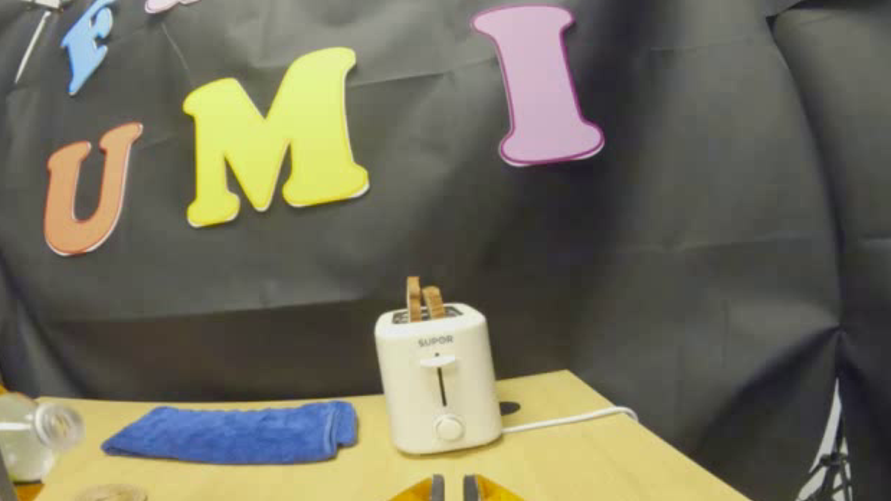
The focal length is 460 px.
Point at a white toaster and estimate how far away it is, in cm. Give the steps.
Pixel: (435, 376)
Edges: (383, 387), (492, 368)
Apparent size = √((492 - 383)² + (387 - 368)²) = 111 px
Actual size ≈ 12.1 cm
Depth = focal length · actual size / apparent size = 460 · 12.1 / 111 = 50.1 cm
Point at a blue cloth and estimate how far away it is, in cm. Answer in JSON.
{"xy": [233, 434], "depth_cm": 52.2}
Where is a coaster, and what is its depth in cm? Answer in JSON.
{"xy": [110, 500], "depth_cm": 32.2}
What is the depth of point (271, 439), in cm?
51.0
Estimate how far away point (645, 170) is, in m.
0.641
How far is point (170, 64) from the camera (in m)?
0.743
